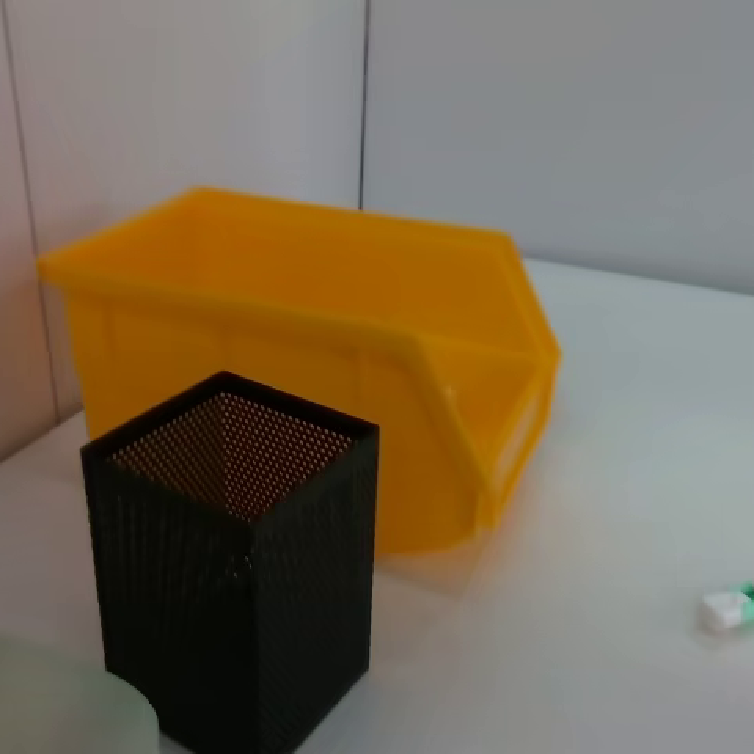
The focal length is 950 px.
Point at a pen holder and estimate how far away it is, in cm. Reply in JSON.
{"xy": [233, 494], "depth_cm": 37.5}
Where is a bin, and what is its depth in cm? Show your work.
Position in the image: (373, 283)
Edges: (71, 337), (548, 408)
Apparent size = √((548 − 71)² + (408 − 337)²) = 482 px
Actual size ≈ 23.5 cm
Depth = focal length × actual size / apparent size = 950 × 23.5 / 482 = 46.3 cm
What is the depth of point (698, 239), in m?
0.748
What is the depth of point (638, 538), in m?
0.454
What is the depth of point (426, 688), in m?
0.365
